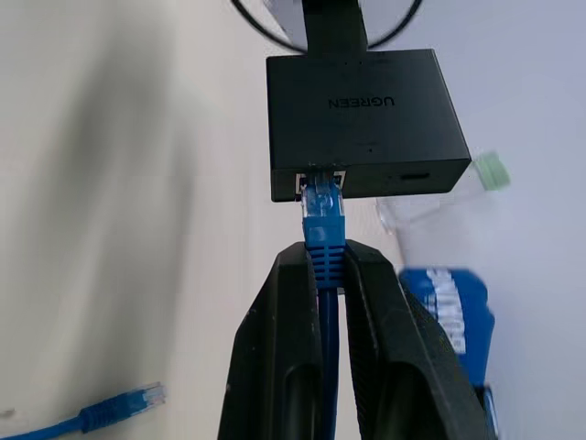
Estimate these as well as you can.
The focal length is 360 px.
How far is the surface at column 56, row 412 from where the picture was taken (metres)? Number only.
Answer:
0.153
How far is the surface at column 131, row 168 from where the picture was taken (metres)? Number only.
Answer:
0.237
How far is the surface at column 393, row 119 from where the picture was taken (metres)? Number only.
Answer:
0.108
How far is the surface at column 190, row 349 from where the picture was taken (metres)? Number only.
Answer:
0.223
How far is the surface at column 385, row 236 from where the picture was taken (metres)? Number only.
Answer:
0.714
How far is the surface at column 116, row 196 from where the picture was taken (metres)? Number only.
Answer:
0.219
